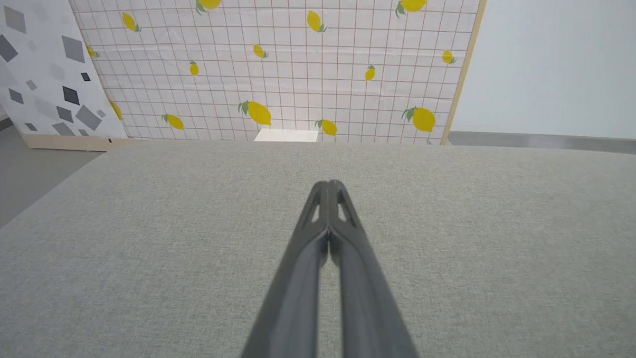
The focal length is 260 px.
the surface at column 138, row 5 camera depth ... 76 cm.
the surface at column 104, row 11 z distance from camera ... 77 cm.
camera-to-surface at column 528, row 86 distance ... 96 cm.
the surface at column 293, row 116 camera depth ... 95 cm.
